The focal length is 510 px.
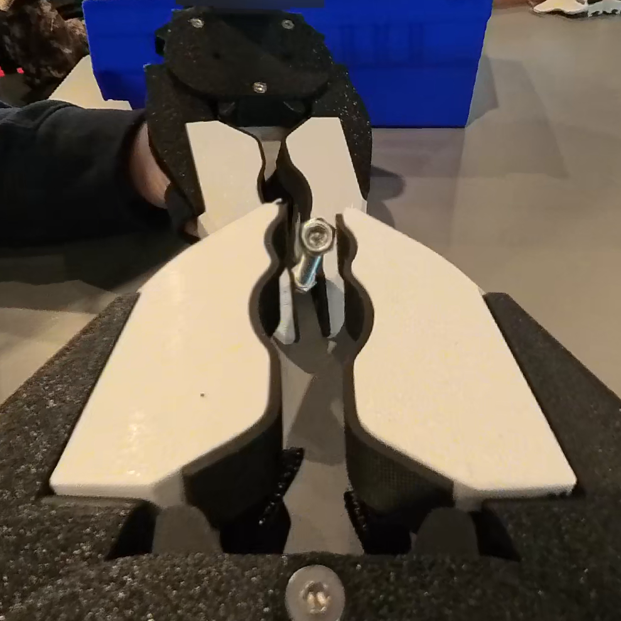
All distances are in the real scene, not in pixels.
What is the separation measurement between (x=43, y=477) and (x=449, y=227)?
0.814 ft

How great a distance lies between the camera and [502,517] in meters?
0.063

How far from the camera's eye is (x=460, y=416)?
0.073 m

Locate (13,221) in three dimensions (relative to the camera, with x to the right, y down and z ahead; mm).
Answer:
(-166, -52, 280)

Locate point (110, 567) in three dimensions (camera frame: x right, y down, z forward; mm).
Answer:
(-20, 25, 55)

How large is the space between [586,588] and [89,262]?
0.280m

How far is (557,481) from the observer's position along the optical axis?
0.066 m

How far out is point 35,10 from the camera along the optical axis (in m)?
0.965

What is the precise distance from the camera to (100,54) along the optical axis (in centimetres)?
35.6

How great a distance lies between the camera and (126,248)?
289 mm

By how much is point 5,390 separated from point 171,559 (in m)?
0.204

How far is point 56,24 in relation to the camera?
3.243 ft

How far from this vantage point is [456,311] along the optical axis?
0.090 metres

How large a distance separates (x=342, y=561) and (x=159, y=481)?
0.98 inches
